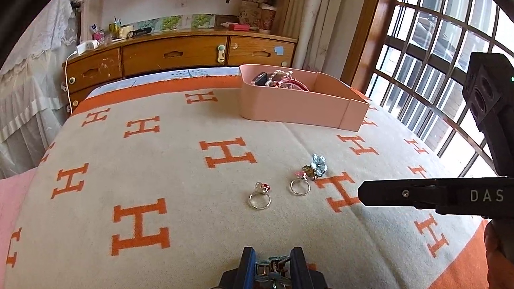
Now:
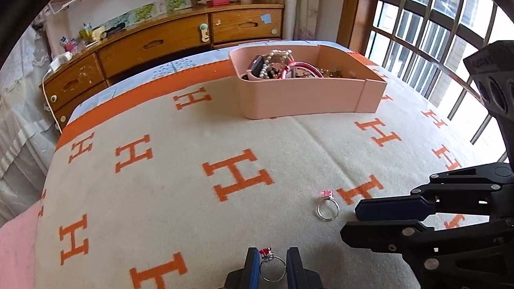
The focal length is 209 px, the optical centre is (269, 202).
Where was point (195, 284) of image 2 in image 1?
[170, 222]
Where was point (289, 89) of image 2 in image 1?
[283, 97]
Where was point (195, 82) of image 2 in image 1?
[206, 87]
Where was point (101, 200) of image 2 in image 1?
[105, 154]
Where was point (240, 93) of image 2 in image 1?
[242, 98]
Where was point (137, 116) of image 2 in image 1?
[151, 103]
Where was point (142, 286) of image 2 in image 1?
[121, 220]
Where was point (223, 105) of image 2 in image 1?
[226, 106]
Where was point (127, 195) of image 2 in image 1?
[129, 153]
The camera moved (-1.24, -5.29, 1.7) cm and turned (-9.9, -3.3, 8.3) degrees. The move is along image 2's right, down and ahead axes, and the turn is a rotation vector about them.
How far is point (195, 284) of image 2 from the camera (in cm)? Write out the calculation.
In image 1: (170, 222)
Lens distortion: too large to triangulate
Estimated depth ~ 12.3 cm
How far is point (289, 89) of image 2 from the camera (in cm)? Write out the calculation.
In image 1: (283, 97)
Lens distortion: too large to triangulate
Estimated depth ~ 18.5 cm
